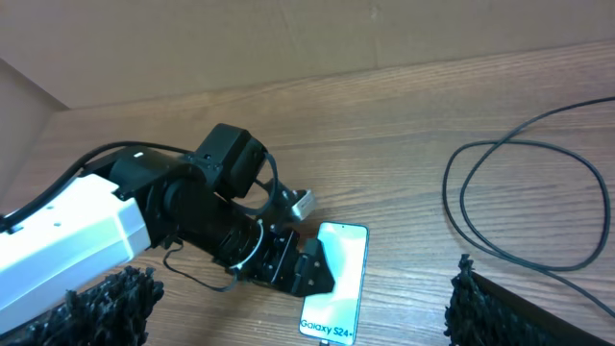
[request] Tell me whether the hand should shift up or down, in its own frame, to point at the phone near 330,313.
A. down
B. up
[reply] A
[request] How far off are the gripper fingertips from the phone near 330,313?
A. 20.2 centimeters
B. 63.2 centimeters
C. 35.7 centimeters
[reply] C
